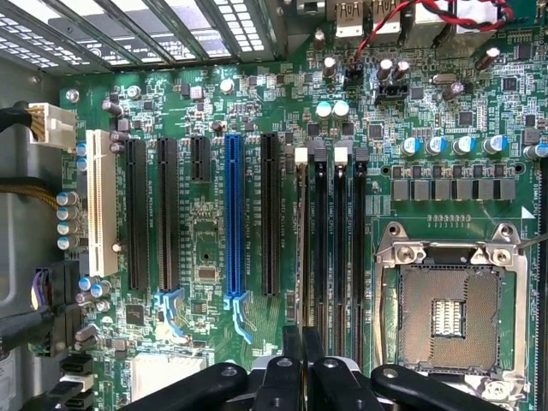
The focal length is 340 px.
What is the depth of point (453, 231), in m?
0.179
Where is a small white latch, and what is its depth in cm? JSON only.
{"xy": [300, 156], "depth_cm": 17.3}
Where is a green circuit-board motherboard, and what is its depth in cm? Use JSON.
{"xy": [402, 214], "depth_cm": 18.3}
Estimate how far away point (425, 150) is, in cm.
18.0
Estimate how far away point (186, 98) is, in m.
0.201
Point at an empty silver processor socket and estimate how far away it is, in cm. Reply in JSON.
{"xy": [445, 312], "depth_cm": 18.1}
